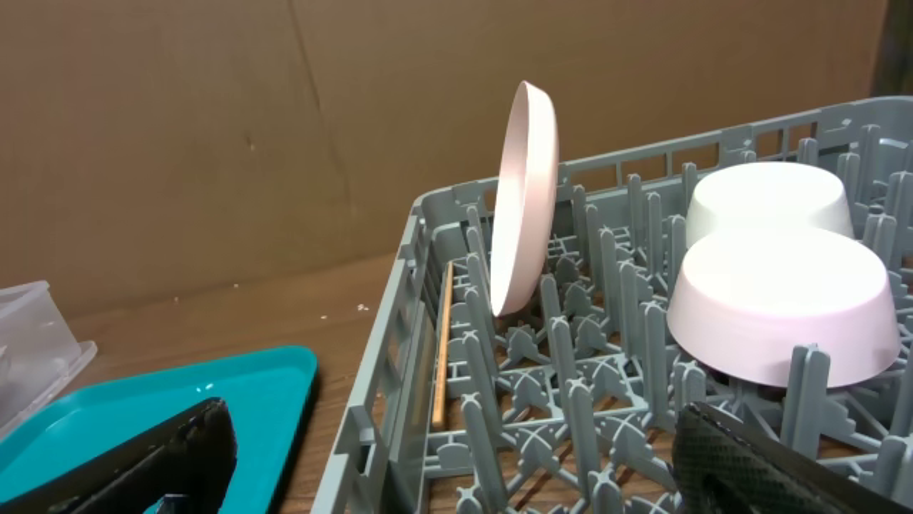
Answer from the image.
Give the straight-line distance between the thin wooden stick @ <438, 413> and the tool tip. [cm]
around 23.9 cm
how far forward along the gripper's axis is the pink bowl @ <785, 287> relative to the finger tips
[cm]
around 14.1 cm
The white bowl @ <759, 194> left of the gripper? Answer yes or no.
no
Would lining up on the pink bowl @ <785, 287> mean heading right? Answer yes or no.
yes
